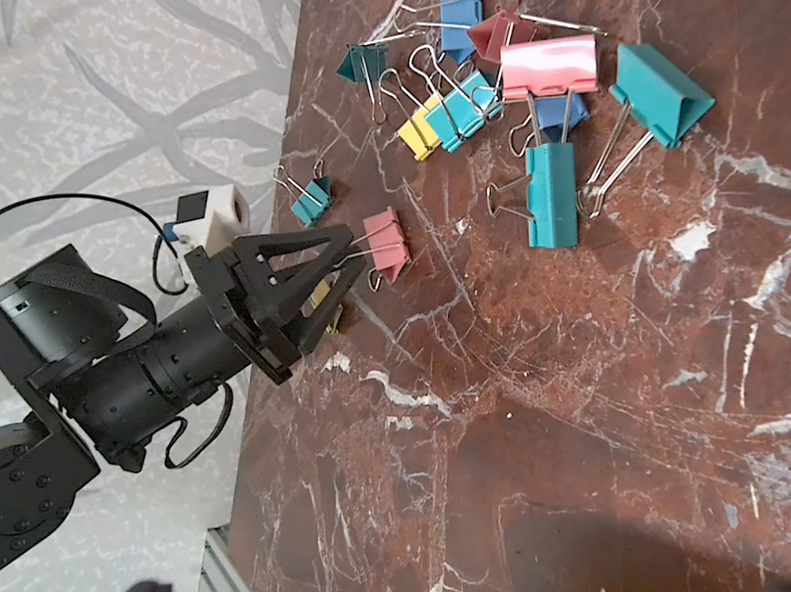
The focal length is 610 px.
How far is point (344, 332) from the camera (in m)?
0.527
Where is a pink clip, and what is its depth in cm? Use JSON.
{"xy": [547, 69], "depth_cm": 32.2}
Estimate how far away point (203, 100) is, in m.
0.724
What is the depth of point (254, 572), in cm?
61.8
